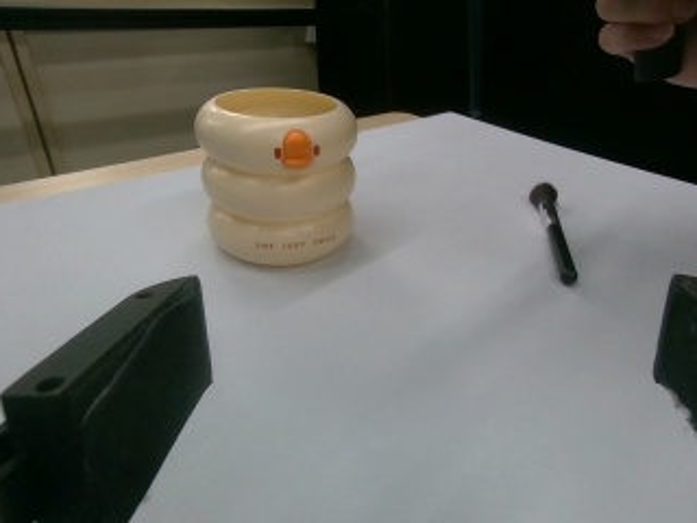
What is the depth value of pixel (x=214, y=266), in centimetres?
roughly 31.9cm

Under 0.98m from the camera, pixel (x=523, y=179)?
yes

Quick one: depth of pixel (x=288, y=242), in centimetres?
roughly 30.4cm

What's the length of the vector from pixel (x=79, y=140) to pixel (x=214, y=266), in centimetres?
roughly 135.1cm

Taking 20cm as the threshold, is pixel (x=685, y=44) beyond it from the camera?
yes

